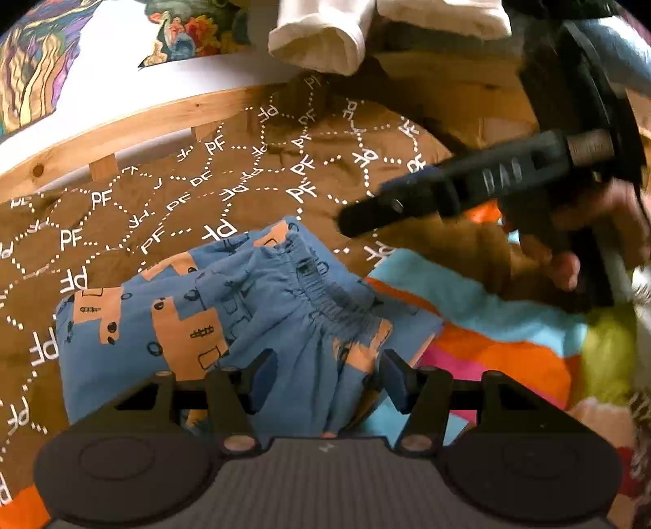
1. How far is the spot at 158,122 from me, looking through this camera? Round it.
Maybe 38 cm.
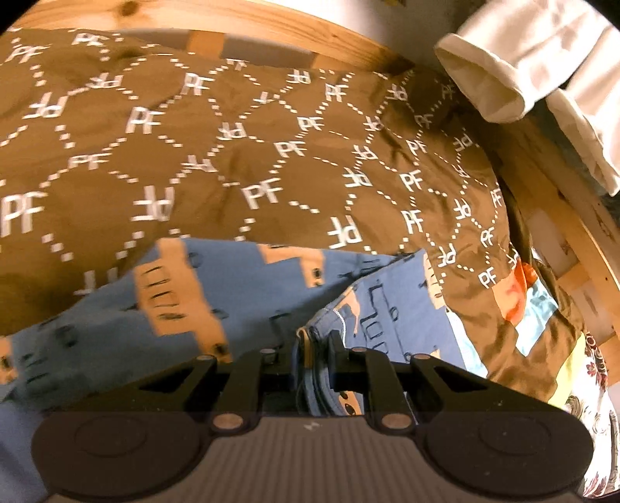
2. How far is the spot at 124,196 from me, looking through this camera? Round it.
Maybe 17 cm.
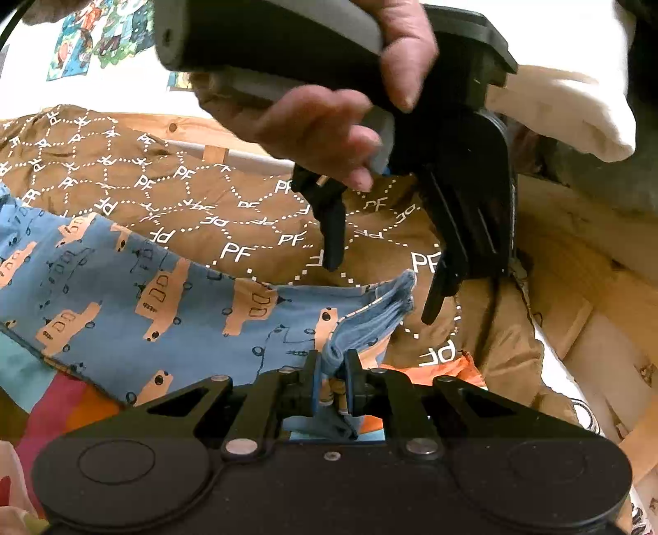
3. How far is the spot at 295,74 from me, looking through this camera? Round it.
Maybe 8 cm.
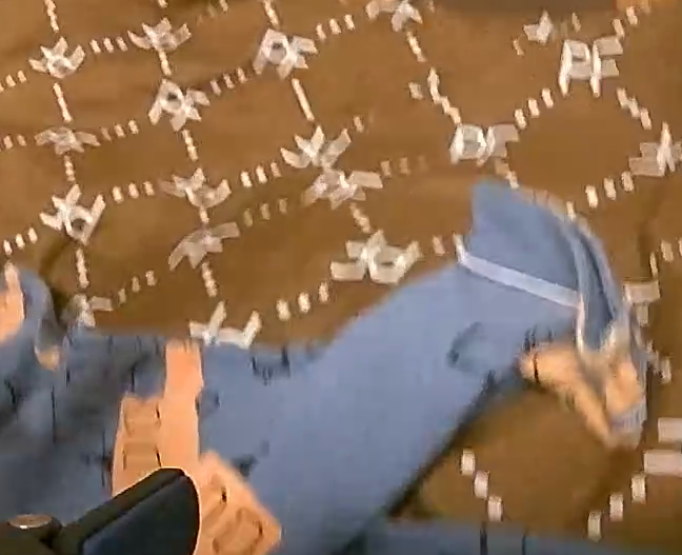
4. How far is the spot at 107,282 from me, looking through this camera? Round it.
Maybe 40 cm.
